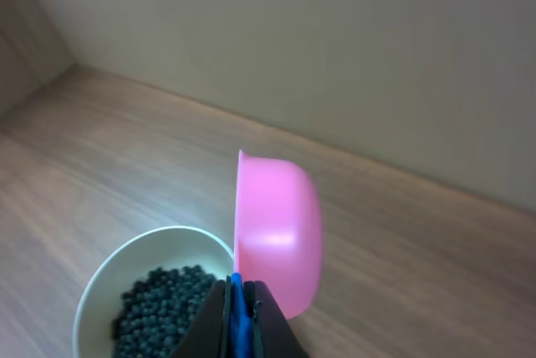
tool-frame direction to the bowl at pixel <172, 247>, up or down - Down
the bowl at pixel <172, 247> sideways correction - Left 3 inches
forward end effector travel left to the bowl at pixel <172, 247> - 9 inches
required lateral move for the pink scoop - Right
